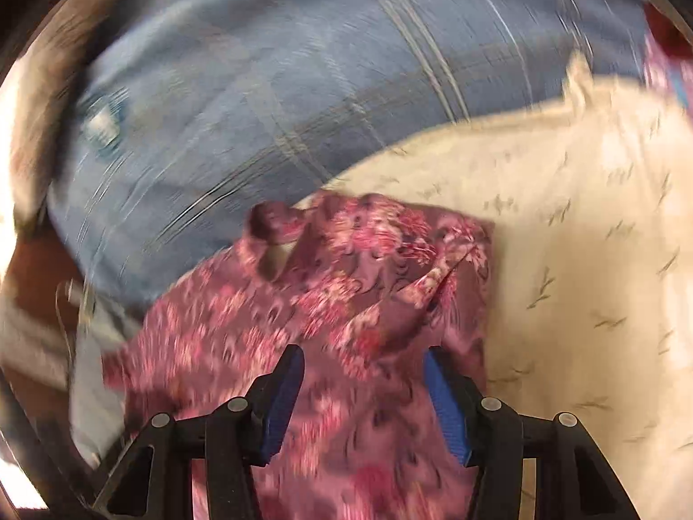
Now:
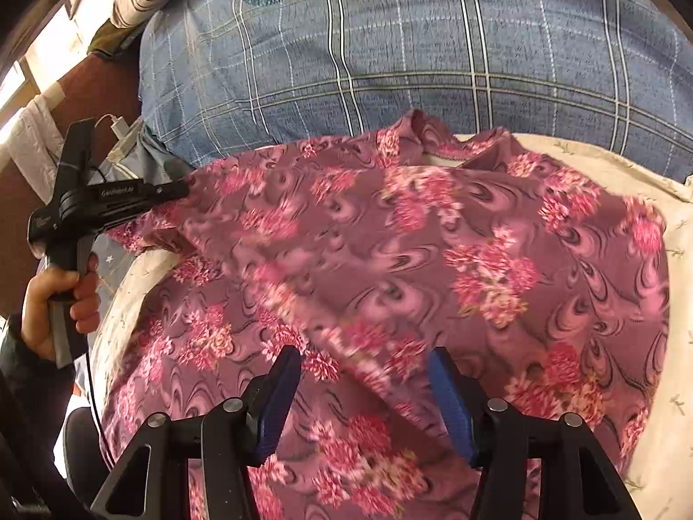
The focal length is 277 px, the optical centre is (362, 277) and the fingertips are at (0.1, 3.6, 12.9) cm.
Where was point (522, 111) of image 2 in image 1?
[341, 146]
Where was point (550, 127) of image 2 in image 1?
[376, 141]
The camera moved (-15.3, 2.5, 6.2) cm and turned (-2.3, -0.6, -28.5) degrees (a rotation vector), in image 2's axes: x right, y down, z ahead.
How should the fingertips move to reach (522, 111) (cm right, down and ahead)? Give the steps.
In image 1: (341, 146)
Lens distortion: too large to triangulate
Estimated depth ≈ 20.0 cm
Right of the camera ≈ 15.7 cm
Down from the camera ≈ -16.3 cm
Offset = (right, down, depth) - fingertips = (15.7, -16.3, 20.0) - (0.1, 3.6, 12.9) = (15.6, -19.9, 7.1) cm
Between the fingers? no
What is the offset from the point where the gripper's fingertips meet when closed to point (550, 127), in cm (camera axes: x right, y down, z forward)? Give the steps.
In image 1: (376, 141)
Lens distortion: too large to triangulate
Estimated depth ≈ 19.4 cm
Right of the camera ≈ 18.5 cm
Down from the camera ≈ -14.8 cm
Offset = (right, down, depth) - fingertips = (18.5, -14.8, 19.4) - (0.1, 3.6, 12.9) = (18.4, -18.4, 6.5) cm
Between the fingers? no
